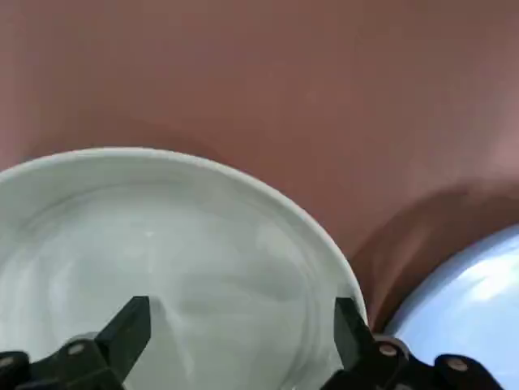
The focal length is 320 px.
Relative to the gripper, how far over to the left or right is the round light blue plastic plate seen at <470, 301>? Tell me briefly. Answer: I'd say 11.9 centimetres to the right.
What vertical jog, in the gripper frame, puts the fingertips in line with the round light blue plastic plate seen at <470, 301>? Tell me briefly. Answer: Offset is 0.4 centimetres down.
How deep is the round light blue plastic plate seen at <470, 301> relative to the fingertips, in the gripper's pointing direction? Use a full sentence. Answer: The round light blue plastic plate seen at <470, 301> is 1.1 centimetres ahead.
